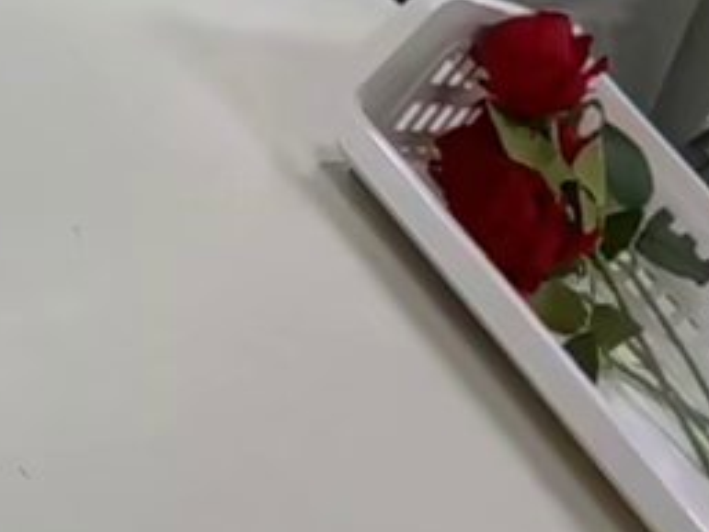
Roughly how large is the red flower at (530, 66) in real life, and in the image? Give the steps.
Physical size ≈ 6.8 cm
Edges: (490, 87), (588, 37)
Size in pixels = √((588 - 490)² + (87 - 37)²) = 110 px
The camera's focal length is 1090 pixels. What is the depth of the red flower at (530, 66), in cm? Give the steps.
Distance = focal length × physical size / size in pixels = 1090 × 6.8 / 110 = 67.4 cm
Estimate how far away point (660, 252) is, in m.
0.795
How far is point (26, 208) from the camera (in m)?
0.404
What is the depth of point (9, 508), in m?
0.305
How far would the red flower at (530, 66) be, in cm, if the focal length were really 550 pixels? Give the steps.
Distance = focal length × physical size / size in pixels = 550 × 6.8 / 110 = 34.0 cm
